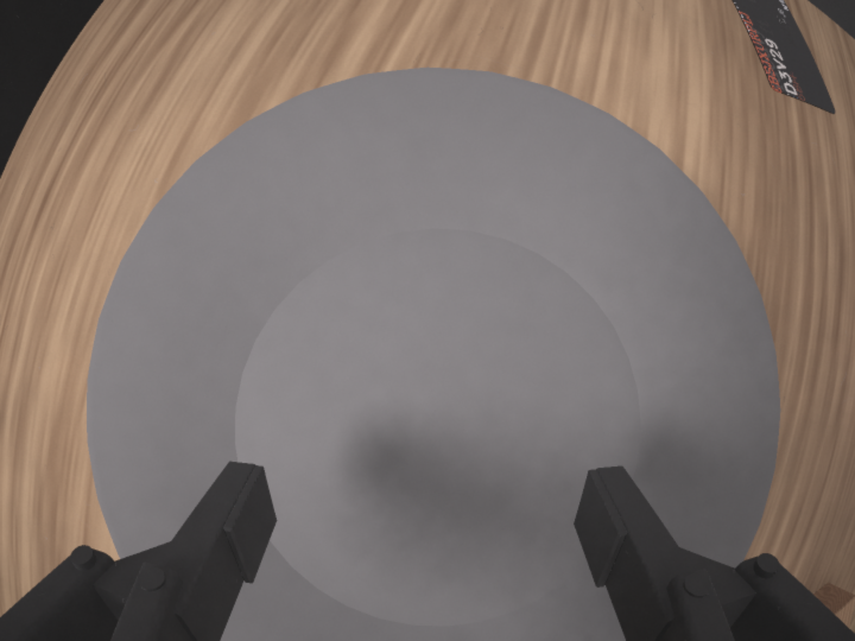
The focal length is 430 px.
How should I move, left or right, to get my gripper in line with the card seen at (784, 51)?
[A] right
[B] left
[A] right
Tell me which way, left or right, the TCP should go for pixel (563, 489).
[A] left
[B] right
[B] right
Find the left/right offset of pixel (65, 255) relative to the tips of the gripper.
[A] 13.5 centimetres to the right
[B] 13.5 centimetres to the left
[B] 13.5 centimetres to the left
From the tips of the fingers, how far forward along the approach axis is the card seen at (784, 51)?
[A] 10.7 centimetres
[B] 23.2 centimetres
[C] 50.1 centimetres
[A] 10.7 centimetres
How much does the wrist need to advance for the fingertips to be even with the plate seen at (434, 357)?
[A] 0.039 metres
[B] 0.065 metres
[A] 0.039 metres
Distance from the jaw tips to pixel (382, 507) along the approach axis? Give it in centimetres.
2.2 centimetres
